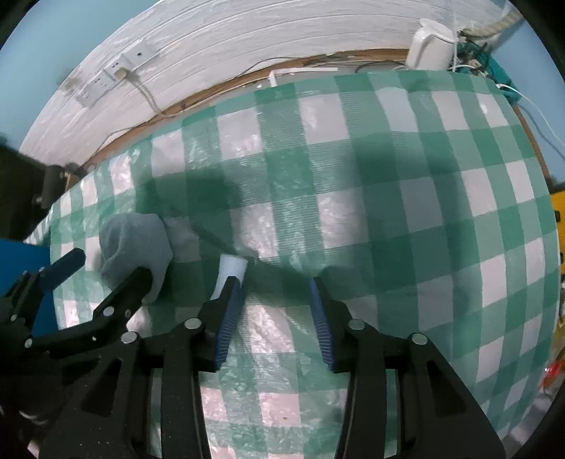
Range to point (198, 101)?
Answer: 24.9 in
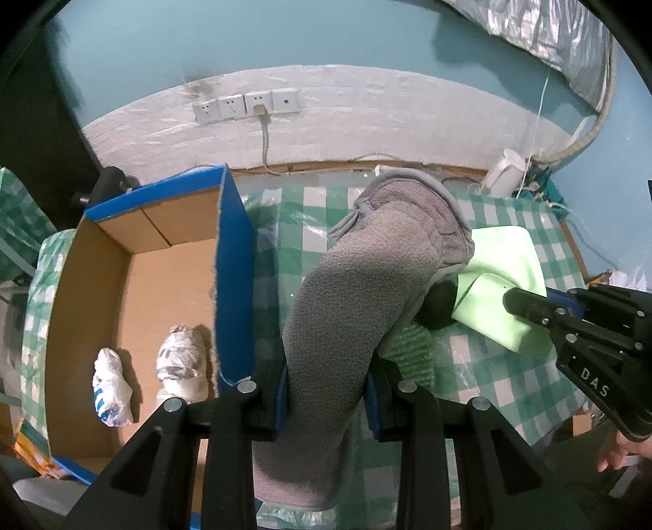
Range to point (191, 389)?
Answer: 7.2 in
